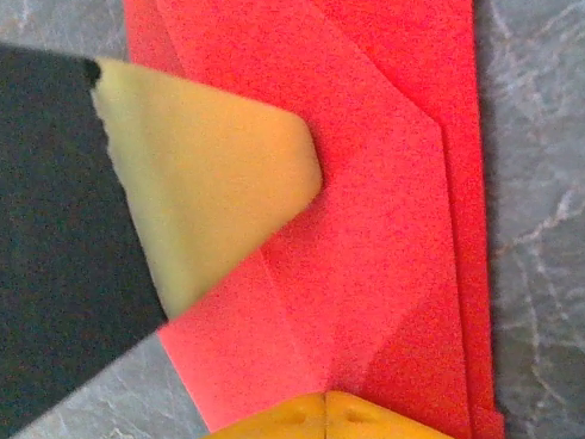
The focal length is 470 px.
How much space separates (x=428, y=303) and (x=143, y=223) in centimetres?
4.5

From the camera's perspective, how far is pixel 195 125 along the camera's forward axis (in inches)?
2.72

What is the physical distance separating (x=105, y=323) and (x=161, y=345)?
7.7 centimetres

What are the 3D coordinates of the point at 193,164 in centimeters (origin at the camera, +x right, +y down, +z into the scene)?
(-1.4, -0.8, 6.8)

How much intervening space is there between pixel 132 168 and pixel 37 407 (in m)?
0.033

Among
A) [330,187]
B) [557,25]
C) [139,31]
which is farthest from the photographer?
[139,31]

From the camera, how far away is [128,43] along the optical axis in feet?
0.431

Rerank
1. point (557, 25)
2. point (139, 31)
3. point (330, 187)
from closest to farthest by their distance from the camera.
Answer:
1. point (557, 25)
2. point (330, 187)
3. point (139, 31)

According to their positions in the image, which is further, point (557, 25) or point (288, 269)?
point (288, 269)

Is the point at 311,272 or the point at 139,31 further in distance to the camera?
the point at 139,31

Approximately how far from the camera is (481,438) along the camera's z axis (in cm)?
7.1

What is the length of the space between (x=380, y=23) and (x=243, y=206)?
1.45 inches

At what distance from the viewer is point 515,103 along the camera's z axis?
0.065 m

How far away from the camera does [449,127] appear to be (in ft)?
0.228

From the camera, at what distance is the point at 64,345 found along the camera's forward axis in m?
0.062

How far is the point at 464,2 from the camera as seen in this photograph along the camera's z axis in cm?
6.7

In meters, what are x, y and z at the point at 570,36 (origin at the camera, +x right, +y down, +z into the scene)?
(0.037, -0.024, 0.060)

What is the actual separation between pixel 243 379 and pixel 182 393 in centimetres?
3.0

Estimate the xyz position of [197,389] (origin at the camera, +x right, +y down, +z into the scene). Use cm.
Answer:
(-2.5, 4.5, 12.4)

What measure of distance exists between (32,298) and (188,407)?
80 millimetres

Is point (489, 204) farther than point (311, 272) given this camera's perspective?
No

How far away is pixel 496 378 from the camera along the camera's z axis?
0.070 m

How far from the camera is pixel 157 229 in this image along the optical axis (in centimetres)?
6.4
